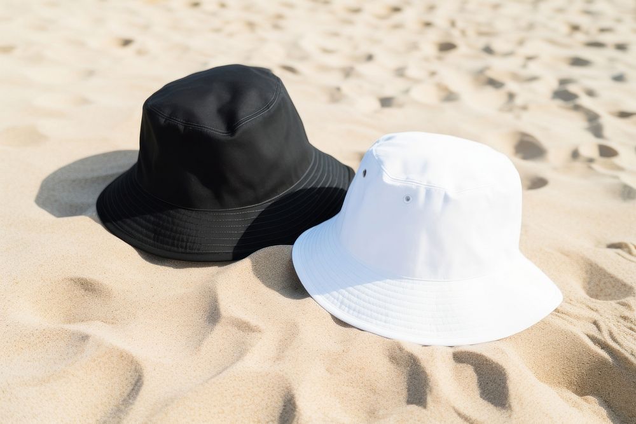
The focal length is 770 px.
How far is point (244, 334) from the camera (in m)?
0.864
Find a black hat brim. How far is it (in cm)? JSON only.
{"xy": [226, 223], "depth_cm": 98.3}
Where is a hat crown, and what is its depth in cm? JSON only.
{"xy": [432, 208], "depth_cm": 84.4}
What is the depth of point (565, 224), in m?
1.097
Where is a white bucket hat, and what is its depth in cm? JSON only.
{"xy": [427, 246], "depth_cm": 85.3}
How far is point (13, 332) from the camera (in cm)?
86.3
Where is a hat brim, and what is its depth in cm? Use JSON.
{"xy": [420, 296], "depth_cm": 85.7}
